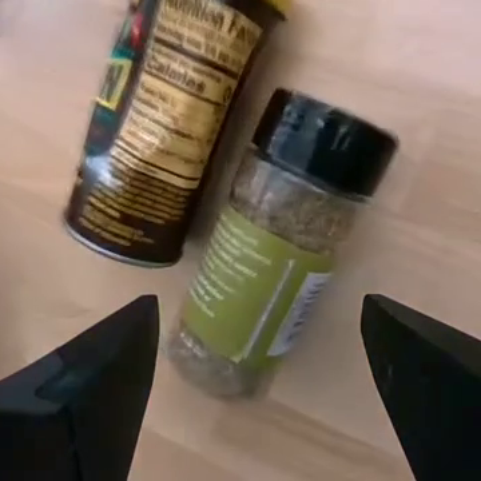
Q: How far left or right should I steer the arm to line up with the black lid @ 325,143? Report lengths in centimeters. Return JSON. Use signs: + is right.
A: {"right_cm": 1.9}
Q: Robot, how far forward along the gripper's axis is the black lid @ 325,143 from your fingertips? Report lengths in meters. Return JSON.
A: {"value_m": 0.035}
